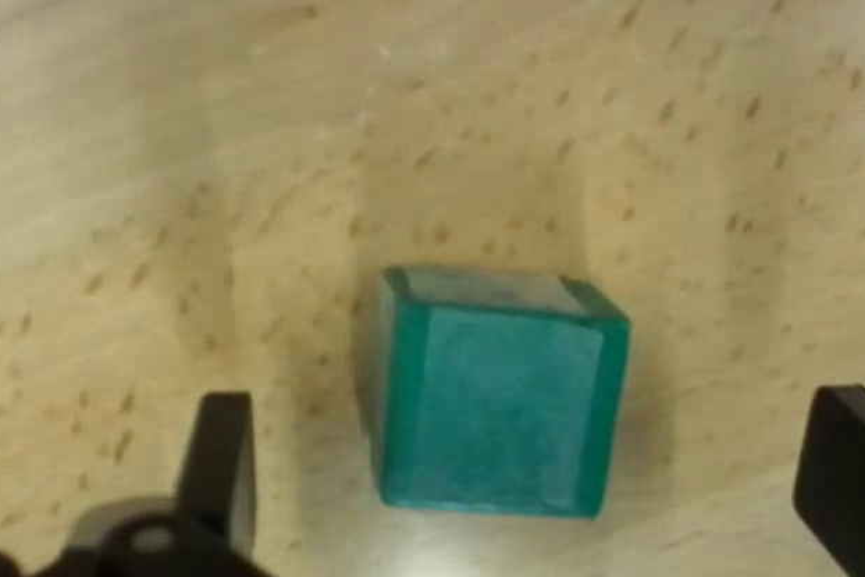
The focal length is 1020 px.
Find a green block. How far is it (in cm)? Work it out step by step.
Position in the image: (501, 358)
Opposite edges: (376, 382), (620, 401)
Span in the image = √((620 − 376)² + (401 − 382)²) = 245 px
True span ≈ 3.6 cm
Depth = focal length × true span / span in the image = 1020 × 3.6 / 245 = 15.0 cm
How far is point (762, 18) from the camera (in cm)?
15.6
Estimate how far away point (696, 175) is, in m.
0.164
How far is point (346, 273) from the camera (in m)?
0.166
